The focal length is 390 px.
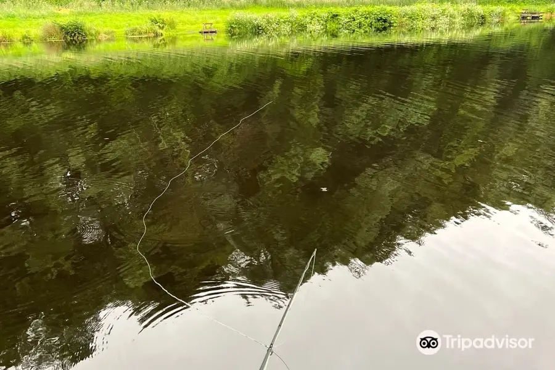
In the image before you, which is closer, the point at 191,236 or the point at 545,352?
the point at 545,352

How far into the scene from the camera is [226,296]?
585 cm

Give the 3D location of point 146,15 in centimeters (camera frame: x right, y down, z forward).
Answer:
(-1417, -1831, 4228)

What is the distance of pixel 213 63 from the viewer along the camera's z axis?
954 inches

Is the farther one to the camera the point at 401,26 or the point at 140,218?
the point at 401,26

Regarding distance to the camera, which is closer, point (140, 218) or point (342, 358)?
point (342, 358)

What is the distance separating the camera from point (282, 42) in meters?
34.9

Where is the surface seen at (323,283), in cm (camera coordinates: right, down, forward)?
(71, 153, 607)

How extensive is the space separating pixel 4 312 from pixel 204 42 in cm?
3324

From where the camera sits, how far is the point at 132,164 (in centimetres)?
1030

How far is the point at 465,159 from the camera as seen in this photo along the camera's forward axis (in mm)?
10008

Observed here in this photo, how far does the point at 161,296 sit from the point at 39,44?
38043mm

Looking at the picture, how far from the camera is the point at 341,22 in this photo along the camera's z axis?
44406 millimetres

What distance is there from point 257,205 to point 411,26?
43.3 metres

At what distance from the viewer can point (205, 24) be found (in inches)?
1639

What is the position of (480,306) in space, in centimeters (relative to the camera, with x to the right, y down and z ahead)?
(289, 173, 559)

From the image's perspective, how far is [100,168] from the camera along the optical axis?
10.1 meters

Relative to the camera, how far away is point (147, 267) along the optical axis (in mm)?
6402

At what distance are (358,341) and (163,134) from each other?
31.3 ft

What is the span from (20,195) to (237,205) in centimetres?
493

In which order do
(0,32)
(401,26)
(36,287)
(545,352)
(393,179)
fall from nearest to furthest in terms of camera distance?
(545,352), (36,287), (393,179), (0,32), (401,26)

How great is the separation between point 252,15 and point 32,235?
3899 centimetres

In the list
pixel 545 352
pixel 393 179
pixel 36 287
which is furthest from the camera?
pixel 393 179
